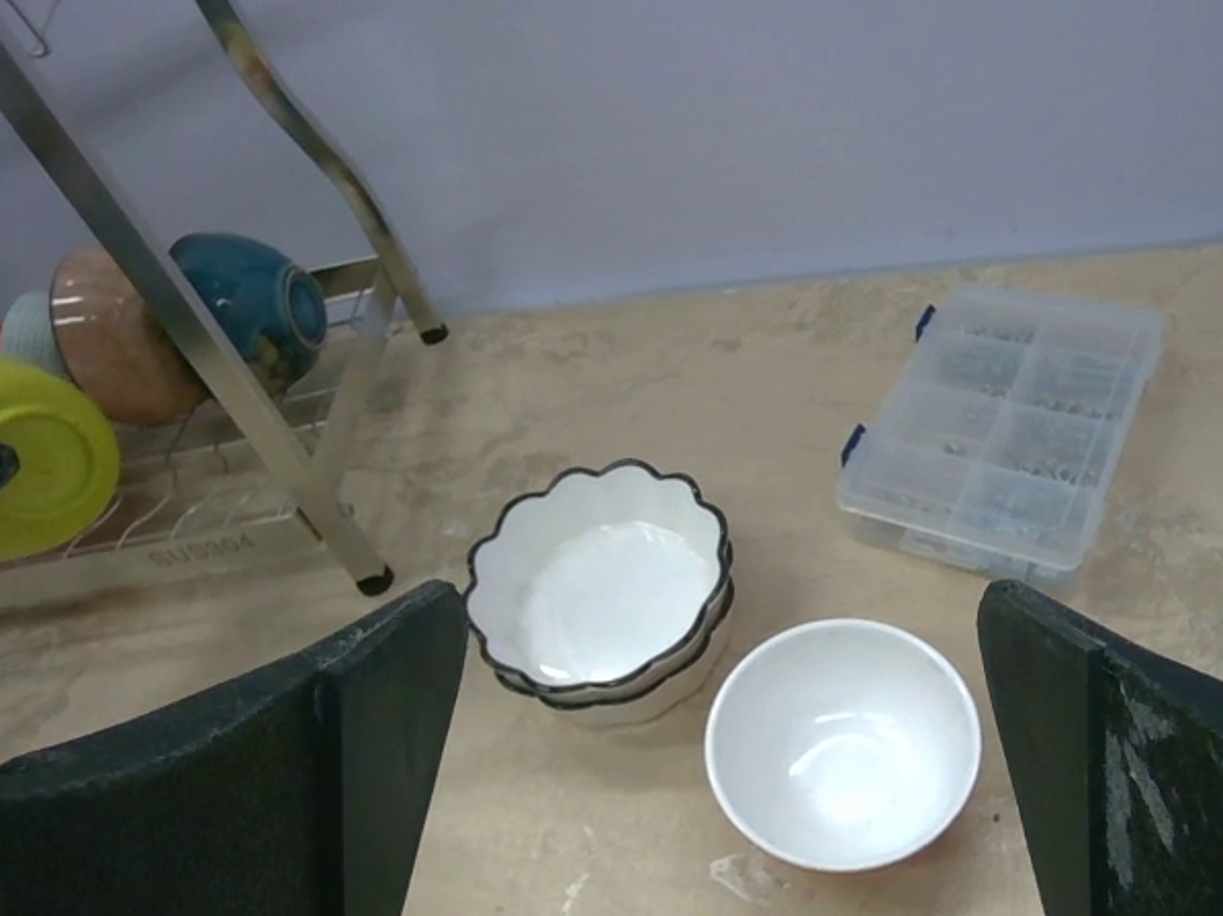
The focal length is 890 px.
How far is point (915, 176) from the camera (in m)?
0.66
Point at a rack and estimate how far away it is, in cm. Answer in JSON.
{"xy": [228, 489], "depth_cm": 66.0}
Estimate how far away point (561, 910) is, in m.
0.41
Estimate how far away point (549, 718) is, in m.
0.48
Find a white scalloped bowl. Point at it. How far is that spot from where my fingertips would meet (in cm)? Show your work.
Where the fingertips would meet: at (720, 596), depth ≈ 15.0 cm
White scalloped bowl: at (602, 563), depth ≈ 50.2 cm
Ahead = object depth - fingertip depth = 50.2 - 15.0 = 35.2 cm
Right of the fingertips ≈ -7.1 cm
Down from the fingertips ≈ 1.7 cm
Distance = √(ahead² + right² + down²) = √(35.2² + (-7.1)² + 1.7²) = 35.9 cm
